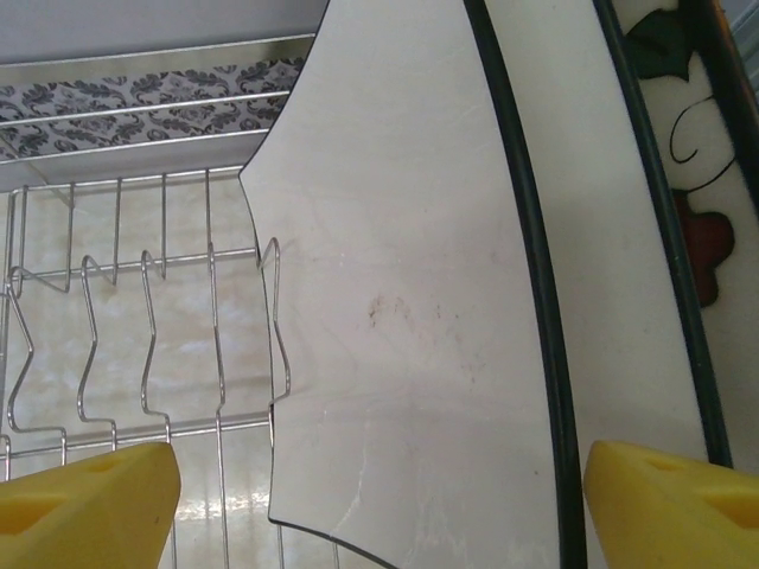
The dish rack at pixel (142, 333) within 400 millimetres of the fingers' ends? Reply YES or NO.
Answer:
YES
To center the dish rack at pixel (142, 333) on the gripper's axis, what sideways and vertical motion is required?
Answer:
159 millimetres to the left, 90 millimetres down
